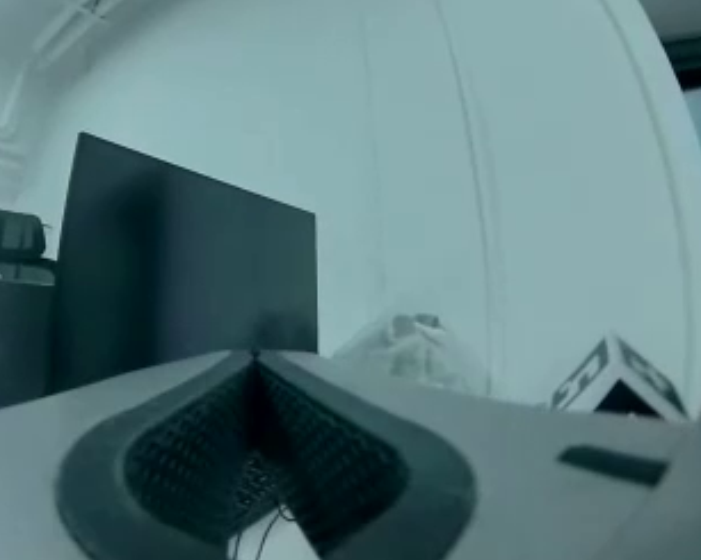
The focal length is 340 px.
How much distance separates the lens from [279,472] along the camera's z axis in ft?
0.34

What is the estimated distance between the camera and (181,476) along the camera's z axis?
0.07 metres

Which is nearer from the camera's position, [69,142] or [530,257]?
[530,257]

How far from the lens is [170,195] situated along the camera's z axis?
1.532 feet

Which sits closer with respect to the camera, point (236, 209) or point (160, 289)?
point (160, 289)

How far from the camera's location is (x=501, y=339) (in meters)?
0.94

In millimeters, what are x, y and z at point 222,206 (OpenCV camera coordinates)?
(-225, -125, 575)

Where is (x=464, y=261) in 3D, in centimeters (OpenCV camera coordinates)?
(31.1, -4.2, 97.6)

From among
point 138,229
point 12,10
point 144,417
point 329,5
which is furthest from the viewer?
point 12,10

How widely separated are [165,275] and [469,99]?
3.169 feet

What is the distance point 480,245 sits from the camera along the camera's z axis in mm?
961

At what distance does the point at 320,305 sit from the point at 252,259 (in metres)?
0.49

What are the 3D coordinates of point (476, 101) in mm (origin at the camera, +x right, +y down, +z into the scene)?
(400, -499, 951)

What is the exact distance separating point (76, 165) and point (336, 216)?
0.84 m

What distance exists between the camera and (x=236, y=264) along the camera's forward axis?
60.9 centimetres

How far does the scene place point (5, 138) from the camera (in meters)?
1.80

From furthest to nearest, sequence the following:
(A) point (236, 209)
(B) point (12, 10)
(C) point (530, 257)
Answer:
1. (B) point (12, 10)
2. (C) point (530, 257)
3. (A) point (236, 209)

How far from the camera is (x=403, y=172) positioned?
1031mm

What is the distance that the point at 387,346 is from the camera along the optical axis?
0.79m

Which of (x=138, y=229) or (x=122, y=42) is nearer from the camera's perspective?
(x=138, y=229)

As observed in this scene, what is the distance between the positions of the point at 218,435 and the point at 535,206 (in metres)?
1.00

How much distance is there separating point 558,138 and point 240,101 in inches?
45.96

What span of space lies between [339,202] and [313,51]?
2.060ft
